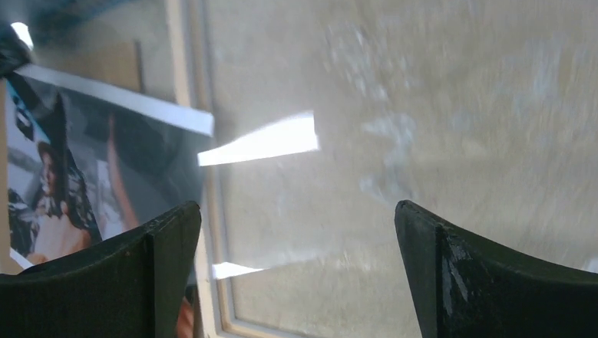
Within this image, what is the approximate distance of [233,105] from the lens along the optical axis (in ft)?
0.881

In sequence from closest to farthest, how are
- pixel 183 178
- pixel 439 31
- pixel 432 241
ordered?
pixel 432 241
pixel 439 31
pixel 183 178

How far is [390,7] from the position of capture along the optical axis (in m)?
0.201

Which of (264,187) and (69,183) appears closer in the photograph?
(264,187)

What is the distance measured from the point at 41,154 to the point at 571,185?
54.2 centimetres

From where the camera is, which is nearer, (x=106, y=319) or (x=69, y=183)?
(x=106, y=319)

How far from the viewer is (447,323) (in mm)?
98

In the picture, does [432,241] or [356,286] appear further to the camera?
[356,286]

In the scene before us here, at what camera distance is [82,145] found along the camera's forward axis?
0.378 metres

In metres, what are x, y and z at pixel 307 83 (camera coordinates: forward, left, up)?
(0.234, -0.006, 0.059)

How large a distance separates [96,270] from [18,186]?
1.760ft

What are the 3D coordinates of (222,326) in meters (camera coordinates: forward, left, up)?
(0.288, 0.067, -0.138)

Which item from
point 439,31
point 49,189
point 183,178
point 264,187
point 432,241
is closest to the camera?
point 432,241

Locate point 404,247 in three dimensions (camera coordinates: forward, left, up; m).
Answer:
(0.139, -0.044, -0.033)

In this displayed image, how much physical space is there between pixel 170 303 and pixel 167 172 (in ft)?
0.708

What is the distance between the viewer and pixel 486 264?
78 millimetres

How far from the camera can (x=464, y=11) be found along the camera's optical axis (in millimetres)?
182

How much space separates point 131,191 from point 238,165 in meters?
0.143

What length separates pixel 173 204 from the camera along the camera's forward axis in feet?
1.028

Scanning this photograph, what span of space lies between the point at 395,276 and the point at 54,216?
43.9 centimetres

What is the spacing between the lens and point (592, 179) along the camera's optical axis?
162 millimetres

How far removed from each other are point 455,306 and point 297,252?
6.66 inches

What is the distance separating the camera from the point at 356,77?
216 mm
